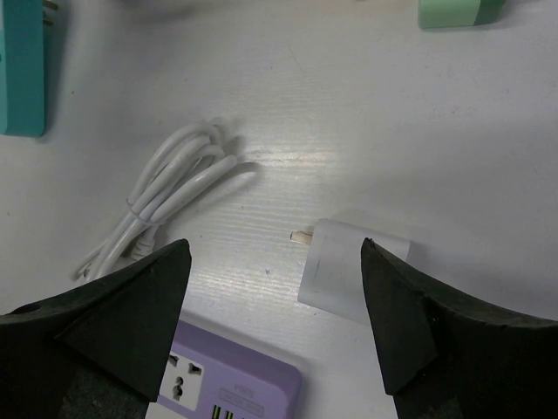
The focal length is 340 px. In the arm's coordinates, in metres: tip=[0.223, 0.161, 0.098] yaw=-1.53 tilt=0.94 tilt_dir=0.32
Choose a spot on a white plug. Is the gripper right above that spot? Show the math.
White plug: pixel (353, 271)
Where the gripper would land: (313, 239)
Gap right in the image ≈ 0.023 m
Gap up in the image ≈ -0.017 m
Image right, in the arm's axes = (cos(yaw), sin(yaw)) = (cos(-1.53), sin(-1.53)) = (0.041, -0.999)
Image up, in the arm's axes = (-sin(yaw), cos(yaw)) = (0.999, 0.041)
Move = gap right · image right + gap up · image up = 0.023 · (0.041, -0.999) + (-0.017) · (0.999, 0.041) = (-0.016, -0.024) m
Goal = tip + move = (0.223, 0.161) + (-0.016, -0.024) = (0.207, 0.137) m
Length of the move = √((-0.016)² + (-0.024)²) = 0.029 m
Lined up (within 0.02 m)? 0.029 ≥ 0.02, so no
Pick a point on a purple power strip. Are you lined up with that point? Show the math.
Purple power strip: pixel (235, 384)
Where the gripper would land: (313, 239)
Gap right in the image ≈ -0.053 m
Gap up in the image ≈ -0.096 m
Image right, in the arm's axes = (cos(yaw), sin(yaw)) = (cos(-1.53), sin(-1.53)) = (0.041, -0.999)
Image up, in the arm's axes = (-sin(yaw), cos(yaw)) = (0.999, 0.041)
Move = gap right · image right + gap up · image up = -0.053 · (0.041, -0.999) + (-0.096) · (0.999, 0.041) = (-0.098, 0.049) m
Goal = tip + move = (0.223, 0.161) + (-0.098, 0.049) = (0.125, 0.210) m
Length of the move = √((-0.098)² + 0.049²) = 0.110 m
Lined up (within 0.02 m)? 0.110 ≥ 0.02, so no
